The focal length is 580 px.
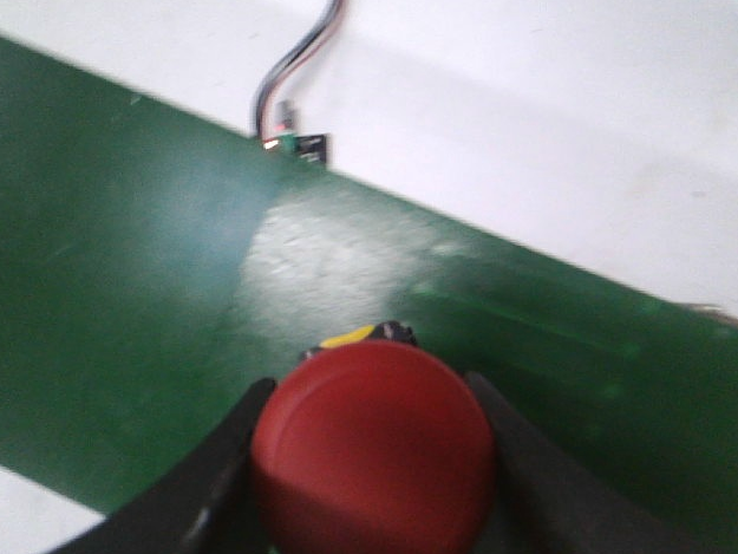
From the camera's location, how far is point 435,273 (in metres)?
0.21

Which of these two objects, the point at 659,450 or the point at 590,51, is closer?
the point at 659,450

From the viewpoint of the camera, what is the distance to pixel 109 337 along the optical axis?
22.1 cm

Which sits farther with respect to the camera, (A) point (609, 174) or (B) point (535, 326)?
(A) point (609, 174)

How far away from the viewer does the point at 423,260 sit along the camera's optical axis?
0.21 meters

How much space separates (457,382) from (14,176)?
0.693ft

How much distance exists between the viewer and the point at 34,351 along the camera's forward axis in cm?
22.4

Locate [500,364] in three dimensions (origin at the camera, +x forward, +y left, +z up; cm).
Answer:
(20.8, -4.6, -3.1)

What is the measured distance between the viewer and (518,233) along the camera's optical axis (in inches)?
10.70

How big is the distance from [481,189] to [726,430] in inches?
5.41

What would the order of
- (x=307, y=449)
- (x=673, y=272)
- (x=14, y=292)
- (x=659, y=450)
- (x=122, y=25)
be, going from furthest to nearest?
(x=122, y=25) → (x=673, y=272) → (x=14, y=292) → (x=659, y=450) → (x=307, y=449)

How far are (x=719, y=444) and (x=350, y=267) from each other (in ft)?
0.46

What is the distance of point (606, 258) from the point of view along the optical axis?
0.877 feet

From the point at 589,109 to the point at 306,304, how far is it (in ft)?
0.55

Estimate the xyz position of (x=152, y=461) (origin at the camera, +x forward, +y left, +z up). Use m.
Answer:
(0.218, 0.080, -0.068)

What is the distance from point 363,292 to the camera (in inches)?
8.41

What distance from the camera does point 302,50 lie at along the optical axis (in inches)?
11.05

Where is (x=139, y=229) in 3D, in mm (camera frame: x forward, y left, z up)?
(222, 87, 18)

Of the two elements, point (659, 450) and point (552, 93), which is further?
point (552, 93)

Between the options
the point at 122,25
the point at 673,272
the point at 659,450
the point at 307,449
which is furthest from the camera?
the point at 122,25

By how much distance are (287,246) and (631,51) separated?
0.19 metres

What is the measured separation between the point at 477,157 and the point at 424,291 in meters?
0.10

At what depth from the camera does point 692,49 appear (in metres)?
0.27
